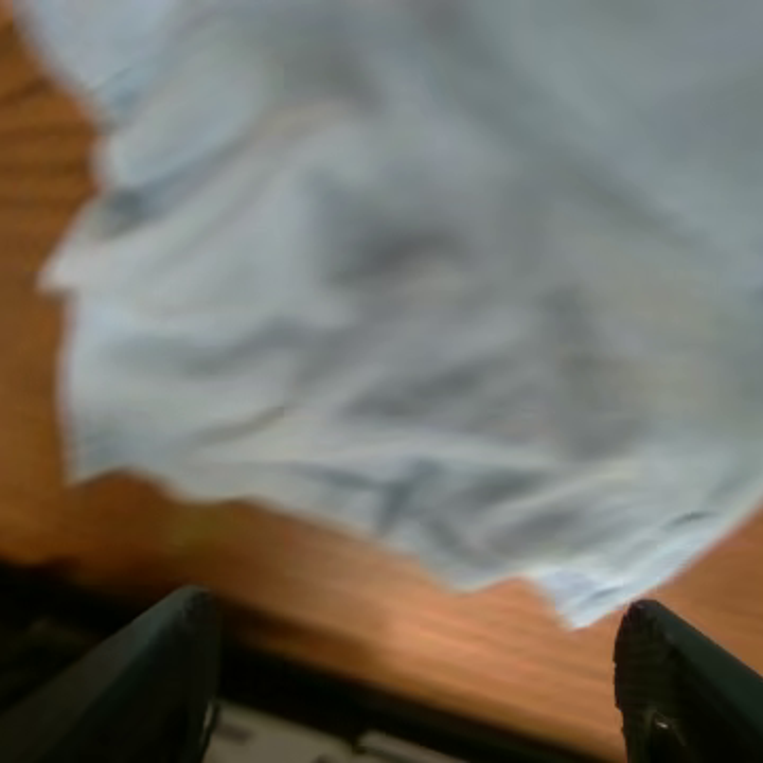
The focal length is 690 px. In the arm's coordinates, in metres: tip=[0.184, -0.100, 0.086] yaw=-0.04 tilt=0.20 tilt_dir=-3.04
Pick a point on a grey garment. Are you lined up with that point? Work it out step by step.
Grey garment: pixel (520, 261)
Where the gripper would land: (492, 347)
Offset right in the image ~ 0.005 m
Offset up in the image ~ 0.023 m
Image right, in the arm's axes = (cos(yaw), sin(yaw)) = (cos(-0.04), sin(-0.04)) = (0.999, -0.040)
Image up, in the arm's axes = (-sin(yaw), cos(yaw)) = (0.040, 0.999)
Move = offset right * image right + offset up * image up = 0.005 * (0.999, -0.040) + 0.023 * (0.040, 0.999) = (0.006, 0.023) m
New position = tip + move = (0.184, -0.100) + (0.006, 0.023) = (0.190, -0.077) m
Distance to move = sqrt(0.006**2 + 0.023**2) = 0.024 m
Lined up (within 0.02 m)? 0.024 >= 0.02, so no
